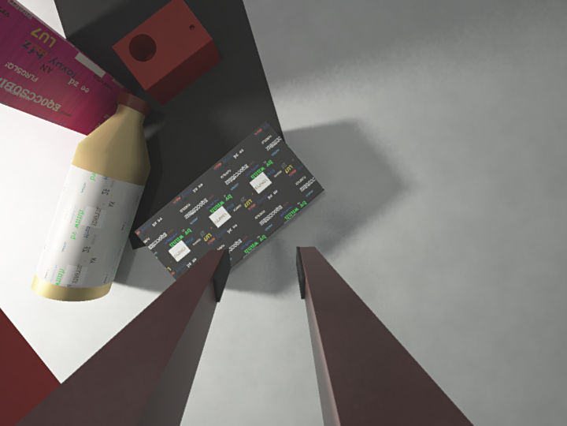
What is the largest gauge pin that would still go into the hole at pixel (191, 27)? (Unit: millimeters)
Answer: 6 millimeters.
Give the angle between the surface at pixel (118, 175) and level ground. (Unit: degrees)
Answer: 45°.
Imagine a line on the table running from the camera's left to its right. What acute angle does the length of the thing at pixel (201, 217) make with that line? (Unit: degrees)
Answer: 40°.
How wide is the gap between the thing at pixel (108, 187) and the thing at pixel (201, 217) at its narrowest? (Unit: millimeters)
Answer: 16 millimeters.
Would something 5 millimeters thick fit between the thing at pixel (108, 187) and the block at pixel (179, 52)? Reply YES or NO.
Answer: YES.
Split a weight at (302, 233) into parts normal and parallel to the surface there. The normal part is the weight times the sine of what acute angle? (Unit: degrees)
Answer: 90°.
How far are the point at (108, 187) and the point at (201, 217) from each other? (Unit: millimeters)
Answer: 93 millimeters.
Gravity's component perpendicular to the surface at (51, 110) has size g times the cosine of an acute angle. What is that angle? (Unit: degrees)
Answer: 90°.
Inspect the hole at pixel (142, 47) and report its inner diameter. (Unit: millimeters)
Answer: 29 millimeters.
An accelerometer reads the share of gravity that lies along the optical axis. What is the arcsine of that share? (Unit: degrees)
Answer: 89°.
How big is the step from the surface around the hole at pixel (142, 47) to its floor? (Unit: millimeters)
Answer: 32 millimeters.
